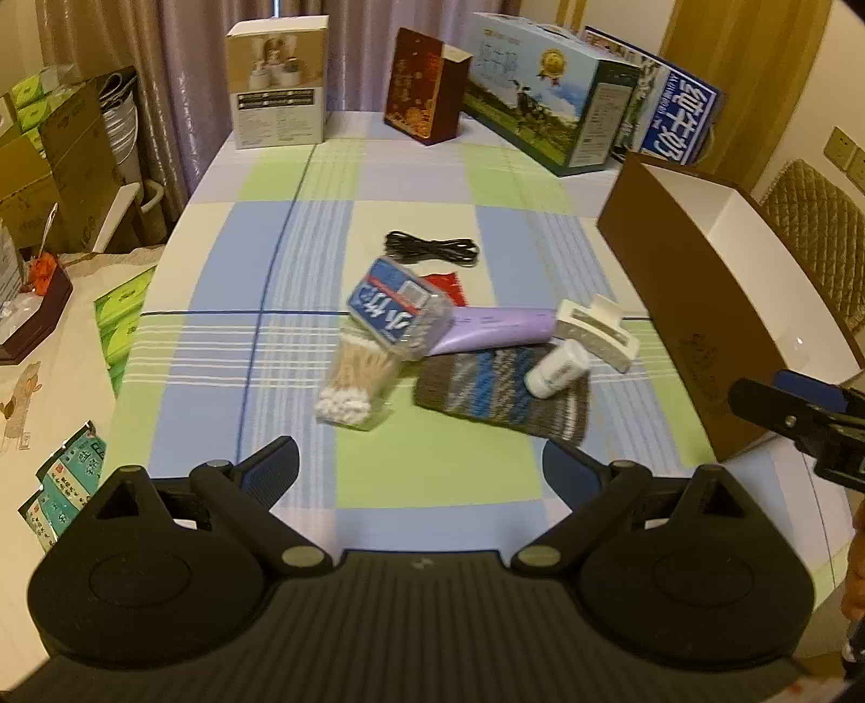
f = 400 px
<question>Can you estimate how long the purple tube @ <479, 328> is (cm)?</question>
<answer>around 8.8 centimeters</answer>
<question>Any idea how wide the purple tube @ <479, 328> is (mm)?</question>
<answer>It measures about 32 millimeters.</answer>
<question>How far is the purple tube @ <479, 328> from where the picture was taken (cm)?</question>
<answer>That's 31.2 centimeters.</answer>
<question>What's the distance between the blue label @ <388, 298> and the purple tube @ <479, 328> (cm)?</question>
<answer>I get 7.3 centimeters.</answer>
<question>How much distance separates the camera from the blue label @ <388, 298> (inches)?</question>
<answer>12.0 inches.</answer>
